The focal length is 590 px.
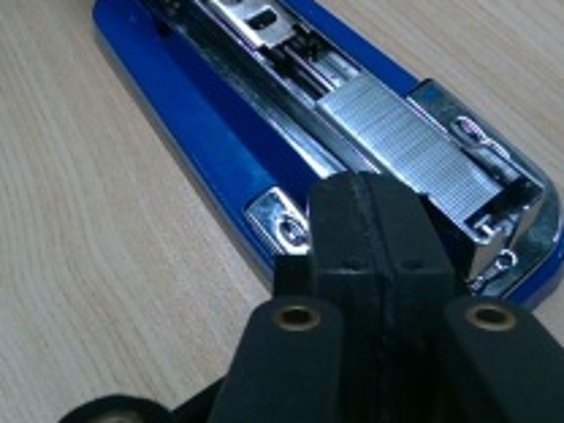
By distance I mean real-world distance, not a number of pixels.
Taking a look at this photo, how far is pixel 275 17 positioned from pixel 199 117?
3.0 centimetres

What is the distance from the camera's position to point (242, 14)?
0.129 meters

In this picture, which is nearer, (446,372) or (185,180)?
(446,372)

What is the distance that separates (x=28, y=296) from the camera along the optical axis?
135 millimetres

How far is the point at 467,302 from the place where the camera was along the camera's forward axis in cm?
7.2

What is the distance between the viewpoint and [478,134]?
0.402 ft

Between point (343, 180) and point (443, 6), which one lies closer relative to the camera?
point (343, 180)

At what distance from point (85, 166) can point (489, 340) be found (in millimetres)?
115

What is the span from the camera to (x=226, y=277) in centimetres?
13.2

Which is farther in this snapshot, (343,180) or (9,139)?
(9,139)

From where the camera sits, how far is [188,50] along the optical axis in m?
0.142

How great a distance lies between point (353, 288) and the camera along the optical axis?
0.076 m

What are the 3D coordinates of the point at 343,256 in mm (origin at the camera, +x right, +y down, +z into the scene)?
(8, 6, 78)

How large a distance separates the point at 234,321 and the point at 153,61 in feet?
0.227

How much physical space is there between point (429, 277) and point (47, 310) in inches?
3.64

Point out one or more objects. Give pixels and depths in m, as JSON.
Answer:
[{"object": "staple strip", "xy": [410, 136], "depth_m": 0.099}]

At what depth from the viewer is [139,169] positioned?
148 mm

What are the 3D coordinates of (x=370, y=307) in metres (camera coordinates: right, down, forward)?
(0.011, 0.012, 0.076)
